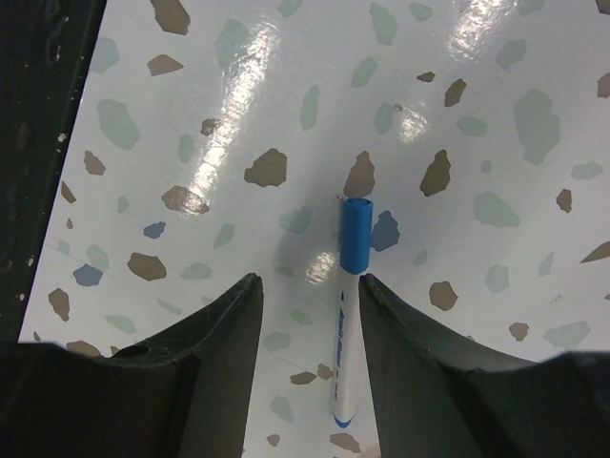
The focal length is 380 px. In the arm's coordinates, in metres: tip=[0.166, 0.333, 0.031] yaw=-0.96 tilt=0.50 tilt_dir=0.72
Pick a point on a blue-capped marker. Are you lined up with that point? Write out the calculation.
Blue-capped marker: at (356, 219)
Where the gripper would land: (312, 255)
Gap right in the picture ≈ 0.019 m
Gap up in the picture ≈ 0.020 m
Picture right, in the arm's axes = (cos(yaw), sin(yaw)) = (cos(-0.96), sin(-0.96)) = (0.574, -0.819)
Picture up, in the arm's axes = (-sin(yaw), cos(yaw)) = (0.819, 0.574)
Move = gap right × picture right + gap up × picture up = 0.019 × (0.574, -0.819) + 0.020 × (0.819, 0.574) = (0.027, -0.004) m
Goal = tip + move = (0.166, 0.333) + (0.027, -0.004) = (0.193, 0.329) m
Length of the move = √(0.027² + (-0.004)²) = 0.027 m
Lined up (within 0.02 m)? 0.027 ≥ 0.02, so no
